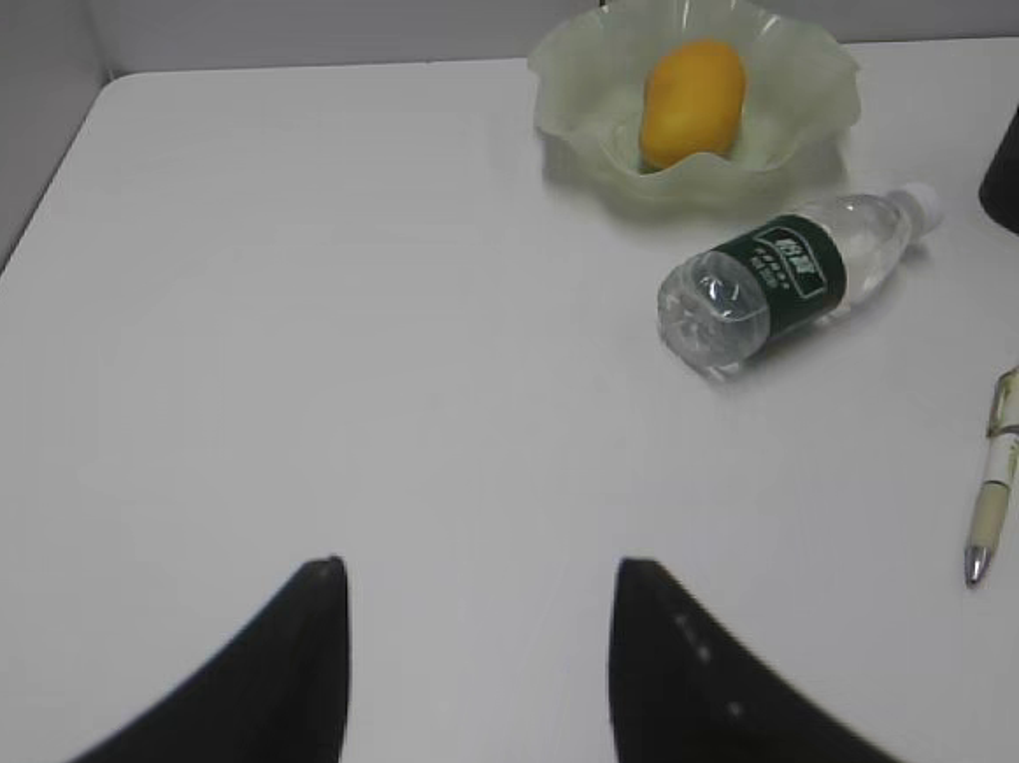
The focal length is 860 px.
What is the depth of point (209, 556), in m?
0.393
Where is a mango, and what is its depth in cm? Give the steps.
Pixel: (697, 86)
Edge pixels: (646, 98), (740, 110)
Span in the image = √((740 − 646)² + (110 − 98)²) = 95 px
Real span ≈ 5.9 cm
Distance = focal length × real span ÷ span in the image = 860 × 5.9 ÷ 95 = 53.4 cm
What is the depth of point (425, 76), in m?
0.673
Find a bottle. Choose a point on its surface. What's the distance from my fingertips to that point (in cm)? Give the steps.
Where the fingertips would meet: pixel (477, 644), depth ≈ 12.0 cm
Bottle: pixel (805, 267), depth ≈ 42.7 cm
Ahead = object depth − fingertip depth = 42.7 − 12.0 = 30.7 cm
Right of the fingertips ≈ 16.8 cm
Down from the fingertips ≈ -9.5 cm
Straight-line distance = √(ahead² + right² + down²) = √(30.7² + 16.8² + (-9.5)²) = 36.3 cm
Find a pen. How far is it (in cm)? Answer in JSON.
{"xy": [990, 509], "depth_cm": 37.9}
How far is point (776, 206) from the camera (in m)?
0.546
